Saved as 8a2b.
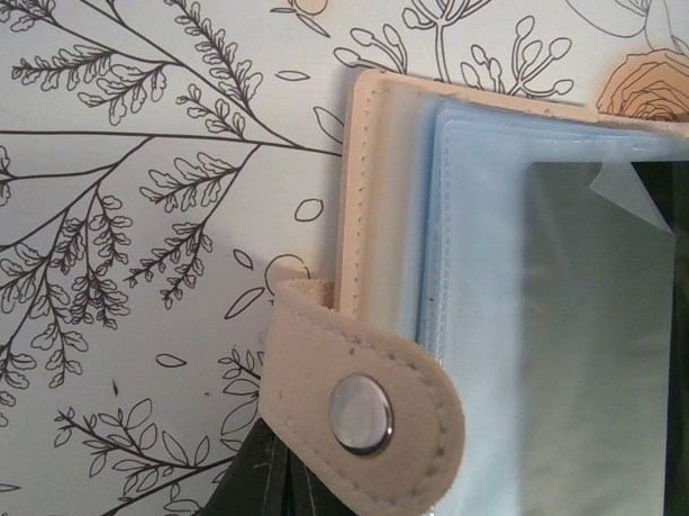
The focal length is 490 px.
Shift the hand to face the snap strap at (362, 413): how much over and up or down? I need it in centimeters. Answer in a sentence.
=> Centering the claw on the snap strap at (362, 413) means moving it 0.8 cm to the right and 3.0 cm up.
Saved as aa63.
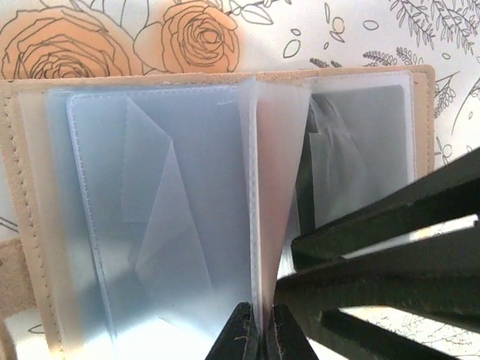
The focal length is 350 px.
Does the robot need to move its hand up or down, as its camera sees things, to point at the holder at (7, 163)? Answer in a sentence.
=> To point right at the holder at (7, 163), the image-frame shift for the gripper is up.
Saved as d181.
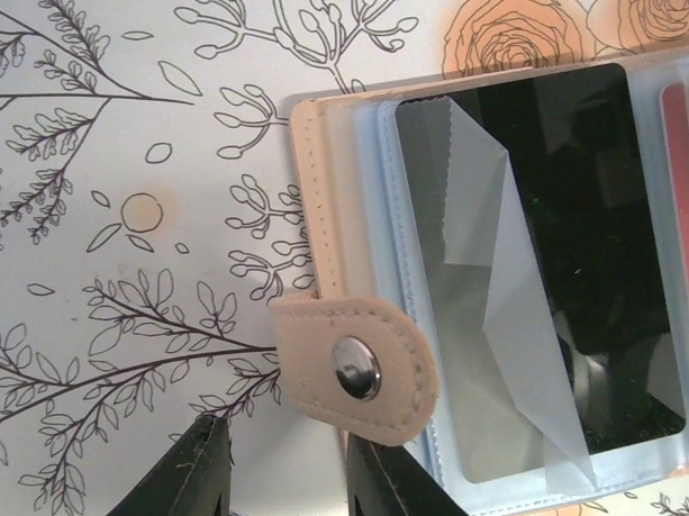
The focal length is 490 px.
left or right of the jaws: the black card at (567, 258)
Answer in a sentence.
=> The lateral correction needed for the black card at (567, 258) is to the right.
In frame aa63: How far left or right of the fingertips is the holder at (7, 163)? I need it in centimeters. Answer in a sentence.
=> The side-to-side move that centers the gripper on the holder at (7, 163) is 6.8 cm to the left.
